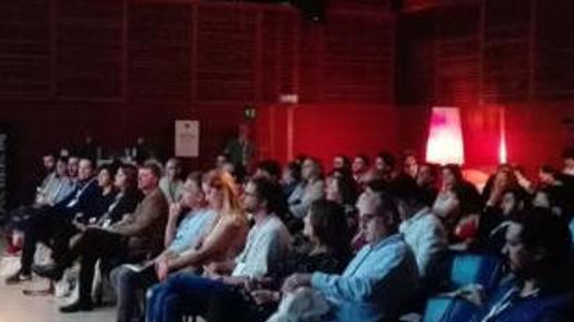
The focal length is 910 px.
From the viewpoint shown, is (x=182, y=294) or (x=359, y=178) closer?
(x=182, y=294)

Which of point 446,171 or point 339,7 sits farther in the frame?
point 339,7

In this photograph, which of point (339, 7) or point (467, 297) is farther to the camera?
point (339, 7)

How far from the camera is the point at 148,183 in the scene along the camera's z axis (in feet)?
22.9

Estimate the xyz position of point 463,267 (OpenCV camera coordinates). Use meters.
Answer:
(0.92, 0.56, 4.89)

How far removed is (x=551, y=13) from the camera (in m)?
11.1

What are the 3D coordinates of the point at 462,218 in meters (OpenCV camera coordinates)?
(1.29, 0.43, 6.89)

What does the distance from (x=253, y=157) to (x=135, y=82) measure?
6.53 feet

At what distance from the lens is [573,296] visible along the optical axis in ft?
10.7

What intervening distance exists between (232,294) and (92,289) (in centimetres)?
264

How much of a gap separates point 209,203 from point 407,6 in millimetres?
8436

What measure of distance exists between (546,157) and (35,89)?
6602mm

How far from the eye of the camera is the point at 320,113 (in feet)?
44.9

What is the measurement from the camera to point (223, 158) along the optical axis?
10132 millimetres

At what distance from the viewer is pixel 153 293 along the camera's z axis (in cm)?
518

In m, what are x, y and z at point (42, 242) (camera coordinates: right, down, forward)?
(-2.29, 0.76, 8.39)

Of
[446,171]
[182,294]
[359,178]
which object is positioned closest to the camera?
[182,294]

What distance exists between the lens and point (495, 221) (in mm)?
6544

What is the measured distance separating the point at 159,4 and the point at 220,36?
3.32ft

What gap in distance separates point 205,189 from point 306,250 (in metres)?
0.97

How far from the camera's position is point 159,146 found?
12.8 m

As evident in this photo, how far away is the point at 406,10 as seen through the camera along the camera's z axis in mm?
13769

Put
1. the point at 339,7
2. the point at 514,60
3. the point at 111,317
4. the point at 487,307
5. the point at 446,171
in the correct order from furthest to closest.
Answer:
the point at 339,7
the point at 514,60
the point at 446,171
the point at 111,317
the point at 487,307
